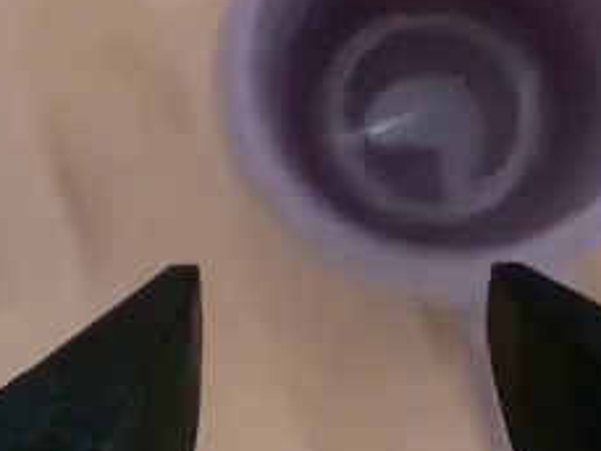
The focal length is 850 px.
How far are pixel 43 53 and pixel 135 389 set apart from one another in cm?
21.1

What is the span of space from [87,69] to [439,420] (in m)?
0.148

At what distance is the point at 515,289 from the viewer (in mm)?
100

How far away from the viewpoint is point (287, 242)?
0.831 feet

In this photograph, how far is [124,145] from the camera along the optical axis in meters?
0.259

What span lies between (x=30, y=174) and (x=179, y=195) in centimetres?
4.8

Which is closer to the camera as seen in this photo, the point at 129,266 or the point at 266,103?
the point at 266,103

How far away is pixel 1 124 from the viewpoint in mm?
263

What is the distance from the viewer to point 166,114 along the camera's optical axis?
257 millimetres

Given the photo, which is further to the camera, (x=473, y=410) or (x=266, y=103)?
(x=473, y=410)

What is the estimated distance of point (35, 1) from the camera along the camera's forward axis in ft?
0.857

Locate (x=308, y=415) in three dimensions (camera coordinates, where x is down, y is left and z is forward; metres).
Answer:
(0.055, -0.002, 0.253)

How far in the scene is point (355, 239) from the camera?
144 mm

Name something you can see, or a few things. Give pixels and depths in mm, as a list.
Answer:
- purple mug (452,66): 238 mm

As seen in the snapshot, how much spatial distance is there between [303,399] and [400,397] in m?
0.028

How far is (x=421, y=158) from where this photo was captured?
0.798 feet

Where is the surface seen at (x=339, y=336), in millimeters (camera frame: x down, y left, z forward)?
(32, -11, 252)
